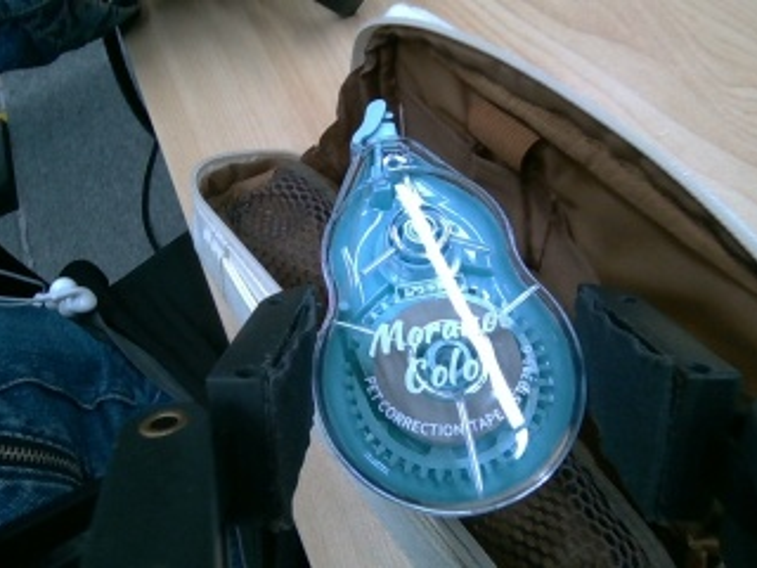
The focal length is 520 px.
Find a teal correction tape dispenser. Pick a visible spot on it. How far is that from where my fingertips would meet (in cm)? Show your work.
Where the fingertips would meet: at (442, 313), depth ≈ 11.2 cm
Teal correction tape dispenser: at (448, 365), depth ≈ 7.7 cm
Forward = object depth - fingertip depth = 7.7 - 11.2 = -3.5 cm
Right of the fingertips ≈ -0.2 cm
Down from the fingertips ≈ 0.6 cm
Total distance = √(forward² + right² + down²) = √((-3.5)² + (-0.2)² + 0.6²) = 3.6 cm
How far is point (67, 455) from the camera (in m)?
0.233
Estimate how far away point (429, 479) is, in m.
0.077
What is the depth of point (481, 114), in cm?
16.8
